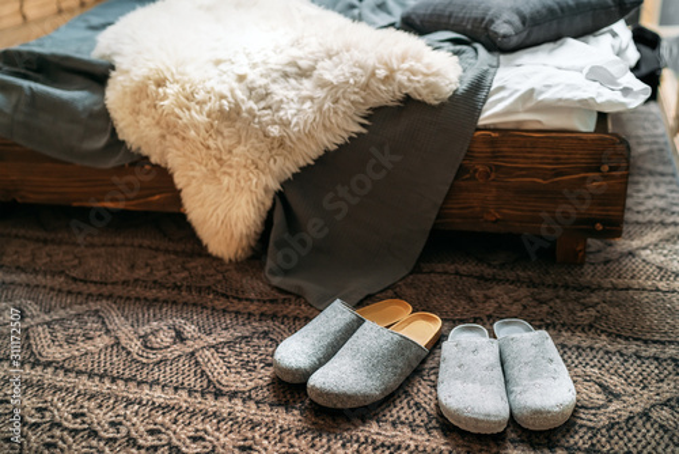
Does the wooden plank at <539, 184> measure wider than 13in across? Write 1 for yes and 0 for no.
0
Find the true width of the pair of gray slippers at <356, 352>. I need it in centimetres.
18.7cm
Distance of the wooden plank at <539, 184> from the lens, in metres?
1.616m
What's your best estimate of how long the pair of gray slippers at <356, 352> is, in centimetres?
30.1cm
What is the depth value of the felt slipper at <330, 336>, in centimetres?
148.8cm
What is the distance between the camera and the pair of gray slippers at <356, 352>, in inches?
56.9in
